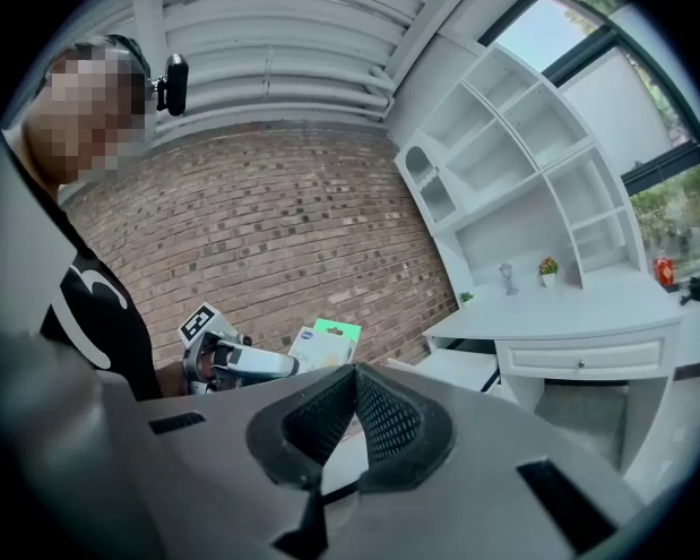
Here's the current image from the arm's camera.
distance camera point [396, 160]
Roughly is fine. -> That's 105 centimetres.
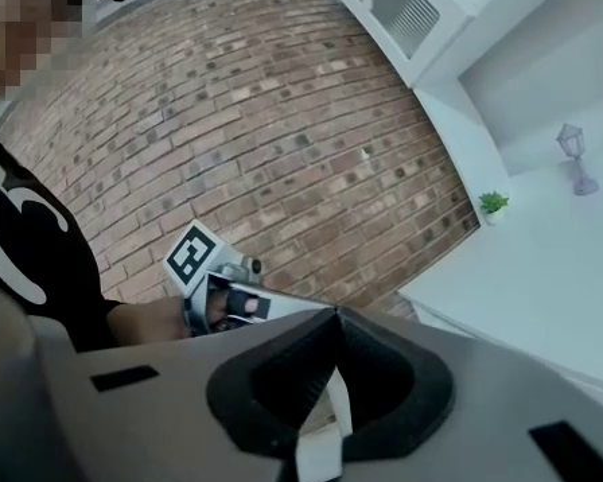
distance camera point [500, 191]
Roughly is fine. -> That's 47 centimetres.
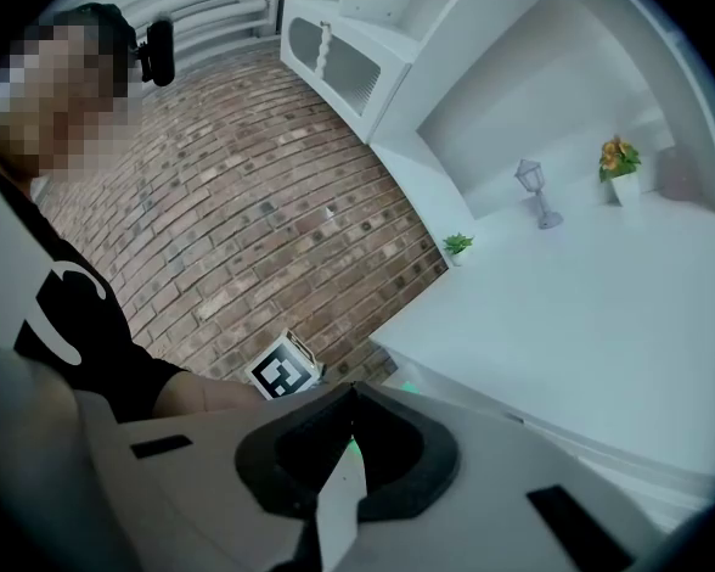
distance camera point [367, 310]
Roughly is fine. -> That's 61 centimetres.
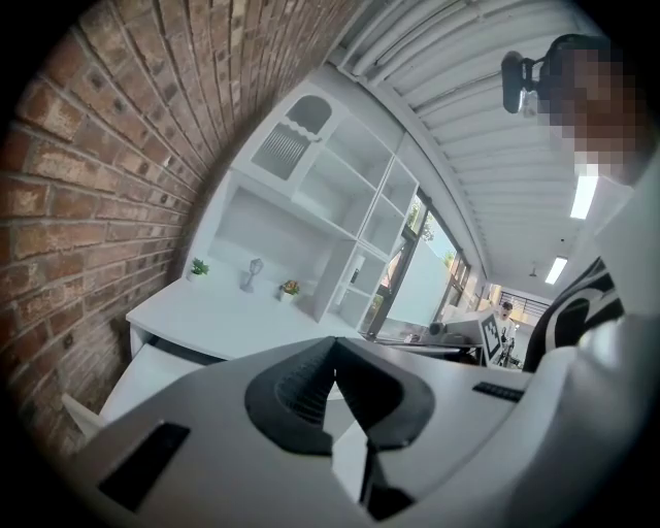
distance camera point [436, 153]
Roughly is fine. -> That's 139 centimetres.
